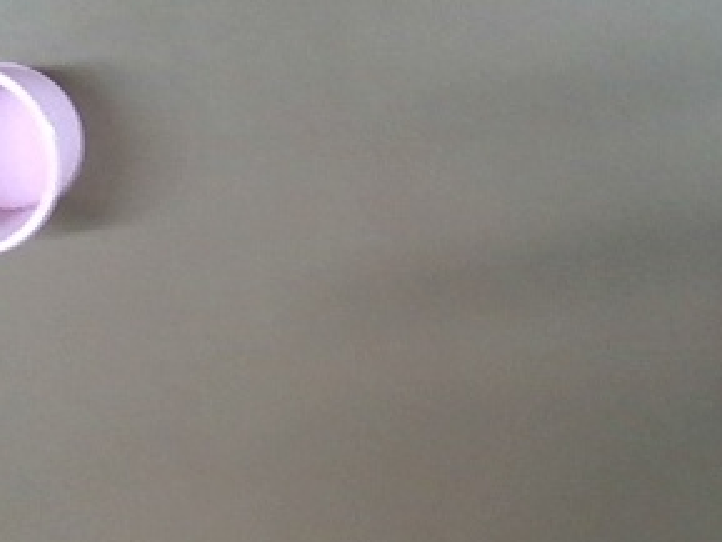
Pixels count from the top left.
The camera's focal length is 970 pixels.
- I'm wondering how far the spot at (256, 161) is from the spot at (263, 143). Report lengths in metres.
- 0.011 m
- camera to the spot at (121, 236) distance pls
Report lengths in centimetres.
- 54.7 cm
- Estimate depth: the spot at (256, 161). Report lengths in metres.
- 0.548 m
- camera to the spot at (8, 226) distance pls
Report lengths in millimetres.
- 480 mm
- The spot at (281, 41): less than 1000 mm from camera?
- yes
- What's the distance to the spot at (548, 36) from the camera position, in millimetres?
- 555 mm
